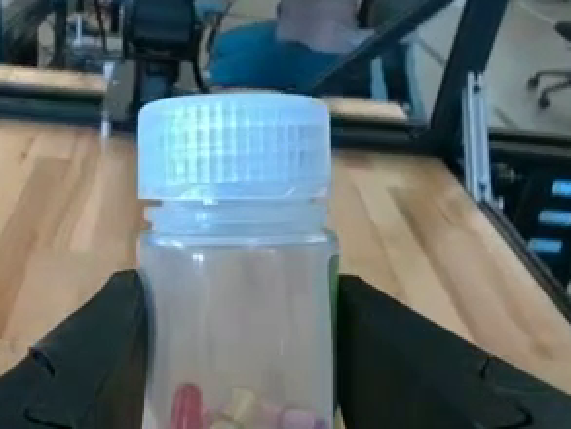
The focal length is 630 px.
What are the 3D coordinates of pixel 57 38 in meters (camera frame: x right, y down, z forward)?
(-0.944, -0.732, 2.492)

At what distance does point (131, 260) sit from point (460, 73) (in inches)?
18.22

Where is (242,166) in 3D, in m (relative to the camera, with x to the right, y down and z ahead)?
(-0.007, -0.007, 0.096)

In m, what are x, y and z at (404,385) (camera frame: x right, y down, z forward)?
(0.014, 0.021, 0.080)

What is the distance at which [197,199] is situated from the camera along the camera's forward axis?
96 mm

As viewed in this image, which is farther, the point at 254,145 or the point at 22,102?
the point at 22,102

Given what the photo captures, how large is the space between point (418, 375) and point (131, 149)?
2.183 feet

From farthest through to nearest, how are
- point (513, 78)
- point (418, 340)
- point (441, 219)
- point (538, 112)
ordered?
point (513, 78) → point (538, 112) → point (441, 219) → point (418, 340)

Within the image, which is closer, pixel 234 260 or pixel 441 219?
pixel 234 260

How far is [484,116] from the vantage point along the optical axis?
30.16 inches

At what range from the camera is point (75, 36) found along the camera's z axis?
250.5cm

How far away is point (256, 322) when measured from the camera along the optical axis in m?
0.10

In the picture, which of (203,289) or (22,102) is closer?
(203,289)

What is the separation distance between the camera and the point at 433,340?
84 mm

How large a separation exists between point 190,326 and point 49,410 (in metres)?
0.04

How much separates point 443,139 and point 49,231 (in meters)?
0.49

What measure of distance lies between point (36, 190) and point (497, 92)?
3.50 m

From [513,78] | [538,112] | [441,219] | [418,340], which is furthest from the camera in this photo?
[513,78]

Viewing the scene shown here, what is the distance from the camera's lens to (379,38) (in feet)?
2.41

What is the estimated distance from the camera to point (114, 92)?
767 millimetres

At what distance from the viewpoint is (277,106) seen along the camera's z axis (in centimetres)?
9.7

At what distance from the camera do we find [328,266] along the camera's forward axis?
0.10m
